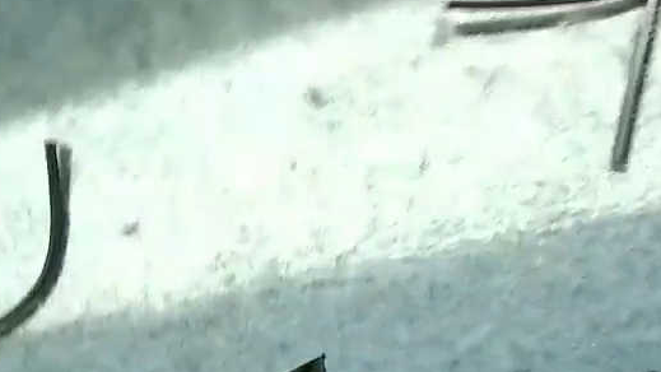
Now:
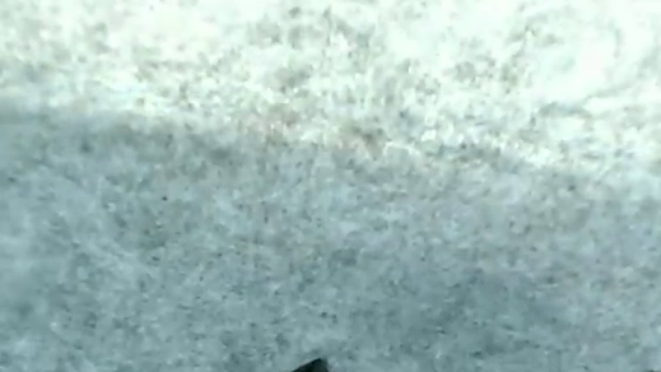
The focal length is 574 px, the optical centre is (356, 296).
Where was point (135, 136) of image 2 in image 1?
[170, 326]
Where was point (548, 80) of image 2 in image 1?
[337, 244]
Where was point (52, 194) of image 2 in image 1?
[142, 363]
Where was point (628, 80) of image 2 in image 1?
[372, 232]
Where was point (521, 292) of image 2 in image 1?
[370, 339]
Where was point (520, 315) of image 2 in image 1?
[374, 350]
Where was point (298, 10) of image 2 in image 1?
[220, 252]
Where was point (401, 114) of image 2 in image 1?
[280, 278]
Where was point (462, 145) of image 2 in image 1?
[312, 283]
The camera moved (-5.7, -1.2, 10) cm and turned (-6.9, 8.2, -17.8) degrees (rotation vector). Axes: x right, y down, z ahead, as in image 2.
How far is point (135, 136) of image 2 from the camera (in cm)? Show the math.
In image 1: (170, 326)
Lens distortion: small
Without the rotation = (170, 326) rotated by (6.9, -8.2, 17.8) degrees = (84, 182)
Disparity in x = 84 - 135 = -51 px
Pixels from centre = 84 - 356 = -272 px
Depth = (focal length * move right - pixels from centre * move ahead) / disparity = (574 * (-5.7) - (-272) * 10) / (-51) = (-3271.8 - (-2720)) / (-51) = -551.8 / (-51) = 10.8 cm
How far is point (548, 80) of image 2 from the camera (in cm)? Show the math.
In image 1: (337, 244)
Lens distortion: small
Without the rotation = (337, 244) rotated by (6.9, -8.2, 17.8) degrees = (282, 157)
Disparity in x = 282 - 548 = -266 px
Pixels from centre = 282 - 356 = -74 px
Depth = (focal length * move right - pixels from centre * move ahead) / disparity = (574 * (-5.7) - (-74) * 10) / (-266) = (-3271.8 - (-740)) / (-266) = -2531.8 / (-266) = 9.5 cm
